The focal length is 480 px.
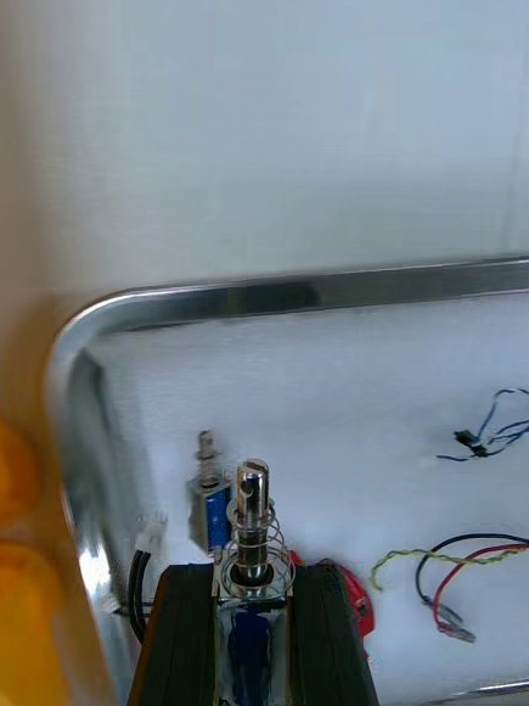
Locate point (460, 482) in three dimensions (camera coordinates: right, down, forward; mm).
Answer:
(89, 59, 219)

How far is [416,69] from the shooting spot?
166mm

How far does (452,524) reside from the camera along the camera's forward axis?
0.743ft

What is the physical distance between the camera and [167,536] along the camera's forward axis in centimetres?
21.1

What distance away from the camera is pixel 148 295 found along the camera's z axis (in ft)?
0.50

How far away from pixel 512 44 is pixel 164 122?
12.4 centimetres

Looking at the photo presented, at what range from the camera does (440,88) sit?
0.17 m

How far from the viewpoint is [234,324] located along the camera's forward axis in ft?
0.60

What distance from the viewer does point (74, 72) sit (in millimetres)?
155

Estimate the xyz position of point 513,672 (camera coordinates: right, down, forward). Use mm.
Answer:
(139, 178, 265)

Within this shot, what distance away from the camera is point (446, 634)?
0.821 ft

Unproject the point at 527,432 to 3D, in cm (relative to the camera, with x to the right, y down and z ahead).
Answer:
(11.7, 3.6, 21.5)

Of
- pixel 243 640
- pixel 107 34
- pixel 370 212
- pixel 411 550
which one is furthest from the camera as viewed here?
pixel 411 550

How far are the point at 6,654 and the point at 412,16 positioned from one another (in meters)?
0.26

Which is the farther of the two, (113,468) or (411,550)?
(411,550)

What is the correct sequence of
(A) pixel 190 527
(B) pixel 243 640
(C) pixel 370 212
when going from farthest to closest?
(A) pixel 190 527
(C) pixel 370 212
(B) pixel 243 640

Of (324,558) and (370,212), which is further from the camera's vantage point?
(324,558)

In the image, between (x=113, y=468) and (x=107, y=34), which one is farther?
(x=113, y=468)

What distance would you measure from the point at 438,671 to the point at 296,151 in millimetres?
273

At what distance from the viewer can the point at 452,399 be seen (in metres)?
0.20

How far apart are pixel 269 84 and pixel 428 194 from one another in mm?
70

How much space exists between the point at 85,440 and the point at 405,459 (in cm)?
13.4
